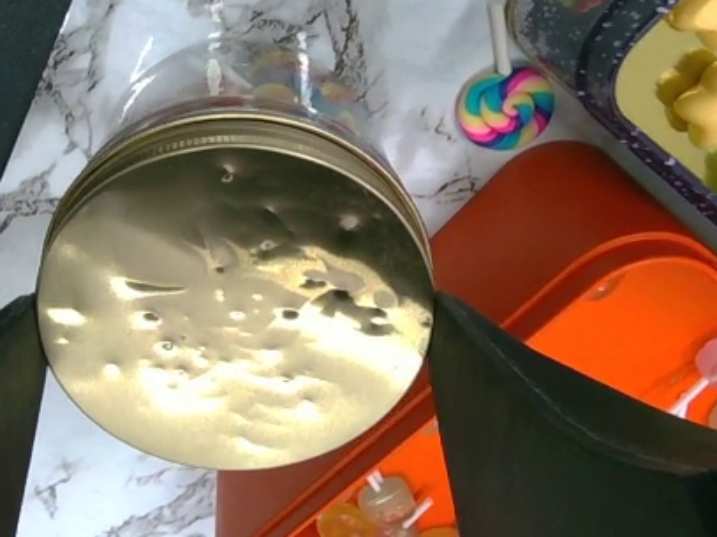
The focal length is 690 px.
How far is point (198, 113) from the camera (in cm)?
13.2
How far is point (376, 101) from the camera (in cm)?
19.6
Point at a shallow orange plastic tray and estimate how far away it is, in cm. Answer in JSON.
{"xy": [626, 314], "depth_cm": 23.2}
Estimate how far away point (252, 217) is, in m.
0.130
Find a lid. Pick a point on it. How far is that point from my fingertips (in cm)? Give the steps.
Where the fingertips would meet: pixel (240, 311), depth ≈ 14.9 cm
Lid: pixel (235, 287), depth ≈ 13.7 cm
Ahead = object depth - fingertip depth = 13.7 - 14.9 = -1.2 cm
Right of the fingertips ≈ -0.1 cm
Down from the fingertips ≈ -0.6 cm
Total distance = √(ahead² + right² + down²) = √((-1.2)² + (-0.1)² + (-0.6)²) = 1.3 cm
